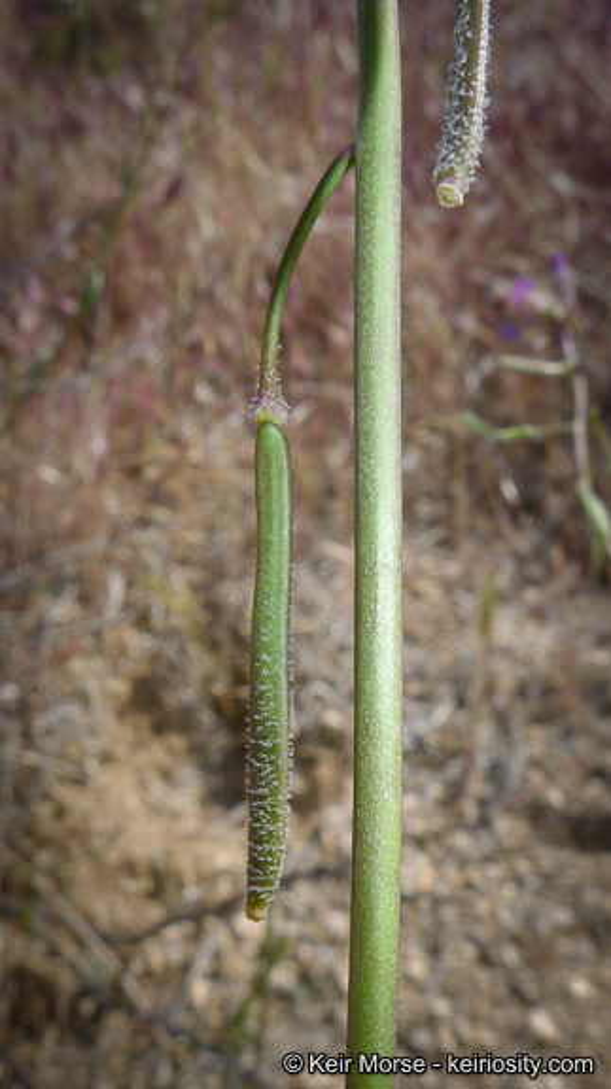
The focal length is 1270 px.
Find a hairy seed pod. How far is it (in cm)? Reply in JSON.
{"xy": [269, 666], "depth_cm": 5.8}
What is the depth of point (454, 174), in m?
0.06
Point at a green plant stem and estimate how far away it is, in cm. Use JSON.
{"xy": [288, 271], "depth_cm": 6.0}
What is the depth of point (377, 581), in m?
0.06
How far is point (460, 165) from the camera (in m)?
0.06
